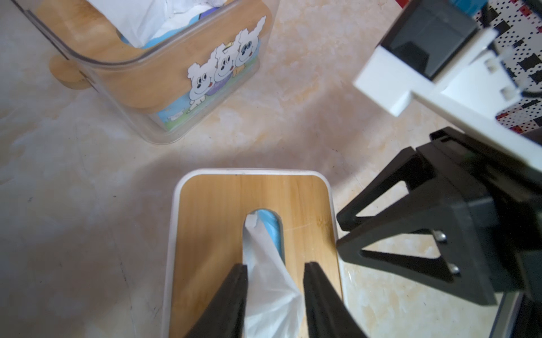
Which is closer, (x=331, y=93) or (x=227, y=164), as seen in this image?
(x=227, y=164)

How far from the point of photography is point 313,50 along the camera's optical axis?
0.297 meters

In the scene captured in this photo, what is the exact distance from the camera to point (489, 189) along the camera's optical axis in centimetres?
9.0

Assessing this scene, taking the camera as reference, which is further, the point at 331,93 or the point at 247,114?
the point at 331,93

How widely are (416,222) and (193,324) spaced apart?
0.139 m

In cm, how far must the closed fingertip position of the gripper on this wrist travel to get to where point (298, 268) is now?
5.0

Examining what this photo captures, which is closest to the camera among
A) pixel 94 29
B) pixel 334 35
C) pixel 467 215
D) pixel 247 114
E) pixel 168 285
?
pixel 467 215

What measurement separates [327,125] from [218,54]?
0.539 ft

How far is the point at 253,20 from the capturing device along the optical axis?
0.554ft

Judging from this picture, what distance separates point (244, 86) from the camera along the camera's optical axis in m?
0.244

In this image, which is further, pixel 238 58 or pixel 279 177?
pixel 238 58

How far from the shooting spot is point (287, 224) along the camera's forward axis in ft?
0.475

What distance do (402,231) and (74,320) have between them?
241 millimetres

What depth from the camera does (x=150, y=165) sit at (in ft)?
0.620

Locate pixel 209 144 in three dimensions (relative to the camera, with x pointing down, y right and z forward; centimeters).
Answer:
(-2.3, -7.2, 21.1)

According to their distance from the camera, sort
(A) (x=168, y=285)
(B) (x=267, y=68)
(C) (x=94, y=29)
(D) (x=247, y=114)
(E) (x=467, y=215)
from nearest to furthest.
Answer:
(E) (x=467, y=215) < (A) (x=168, y=285) < (C) (x=94, y=29) < (D) (x=247, y=114) < (B) (x=267, y=68)

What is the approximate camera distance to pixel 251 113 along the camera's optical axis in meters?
0.236

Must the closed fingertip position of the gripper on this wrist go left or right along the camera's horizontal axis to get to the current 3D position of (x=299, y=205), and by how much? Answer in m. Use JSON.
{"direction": "right", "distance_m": 0.020}

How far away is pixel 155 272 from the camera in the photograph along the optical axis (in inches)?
6.52

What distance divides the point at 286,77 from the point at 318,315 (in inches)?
10.23

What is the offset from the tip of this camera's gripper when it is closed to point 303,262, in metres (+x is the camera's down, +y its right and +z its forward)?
(0.016, 0.021, 0.045)

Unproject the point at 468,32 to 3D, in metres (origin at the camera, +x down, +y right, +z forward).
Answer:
(-0.055, 0.084, 0.082)

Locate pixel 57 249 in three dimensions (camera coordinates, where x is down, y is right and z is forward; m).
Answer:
(0.062, -0.175, 0.153)

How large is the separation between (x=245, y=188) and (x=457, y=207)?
0.395ft

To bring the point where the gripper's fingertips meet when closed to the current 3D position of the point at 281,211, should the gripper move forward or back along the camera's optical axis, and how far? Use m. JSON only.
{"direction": "forward", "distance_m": 0.052}

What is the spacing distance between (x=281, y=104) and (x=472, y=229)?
0.211 metres

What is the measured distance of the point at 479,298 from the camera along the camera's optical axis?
0.330 feet
